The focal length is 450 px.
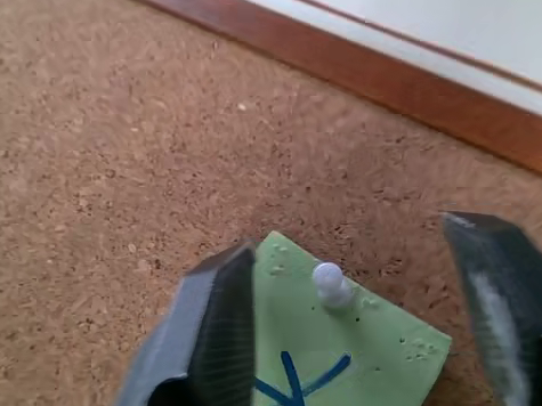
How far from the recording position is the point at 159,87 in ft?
0.525

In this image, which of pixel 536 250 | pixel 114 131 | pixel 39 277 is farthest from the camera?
pixel 114 131

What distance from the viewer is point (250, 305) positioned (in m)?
0.102

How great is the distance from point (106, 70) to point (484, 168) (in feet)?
0.436

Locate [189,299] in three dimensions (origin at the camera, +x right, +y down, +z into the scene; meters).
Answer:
(-0.015, 0.018, 0.083)

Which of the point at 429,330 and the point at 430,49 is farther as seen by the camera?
the point at 430,49

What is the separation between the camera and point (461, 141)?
0.452ft

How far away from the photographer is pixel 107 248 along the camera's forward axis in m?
0.132

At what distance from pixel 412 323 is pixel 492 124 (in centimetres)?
6.9

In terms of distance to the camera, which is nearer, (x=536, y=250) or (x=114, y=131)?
(x=536, y=250)

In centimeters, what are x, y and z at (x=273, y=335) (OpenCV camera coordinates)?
(0.1, 3.4, 11.4)

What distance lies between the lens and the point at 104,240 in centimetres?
13.3

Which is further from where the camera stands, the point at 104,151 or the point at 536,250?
the point at 104,151

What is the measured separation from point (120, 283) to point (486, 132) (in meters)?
0.117

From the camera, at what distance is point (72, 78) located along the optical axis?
16.7cm

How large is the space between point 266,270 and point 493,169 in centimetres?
7.4

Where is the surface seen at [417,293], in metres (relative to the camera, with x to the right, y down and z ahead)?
(0.038, 0.024, 0.116)

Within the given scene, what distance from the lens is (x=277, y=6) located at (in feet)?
0.586

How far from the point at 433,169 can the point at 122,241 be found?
0.094 metres

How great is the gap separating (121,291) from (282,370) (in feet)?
0.163

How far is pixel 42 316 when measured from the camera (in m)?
0.124

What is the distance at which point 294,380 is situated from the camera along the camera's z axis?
4.26 inches

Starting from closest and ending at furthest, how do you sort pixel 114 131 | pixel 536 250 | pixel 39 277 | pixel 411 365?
1. pixel 536 250
2. pixel 411 365
3. pixel 39 277
4. pixel 114 131
